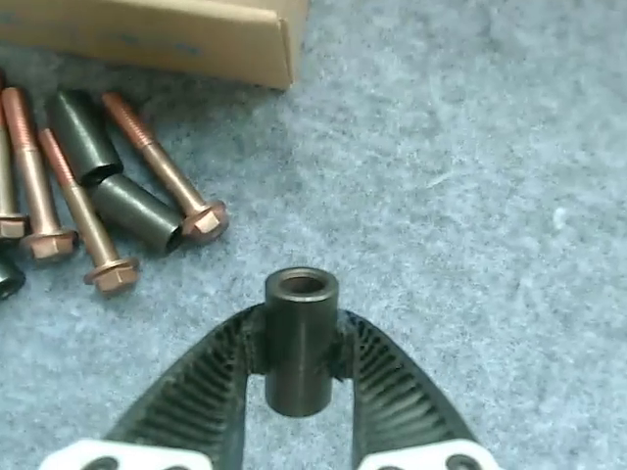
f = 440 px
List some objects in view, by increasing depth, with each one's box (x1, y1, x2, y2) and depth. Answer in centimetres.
cardboard box: [0, 0, 308, 89]; 15.0 cm
copper flange bolt: [39, 129, 138, 295]; 16.9 cm
copper flange bolt: [2, 87, 76, 260]; 17.0 cm
copper flange bolt: [102, 92, 228, 243]; 17.0 cm
copper flange bolt: [0, 101, 27, 240]; 17.2 cm

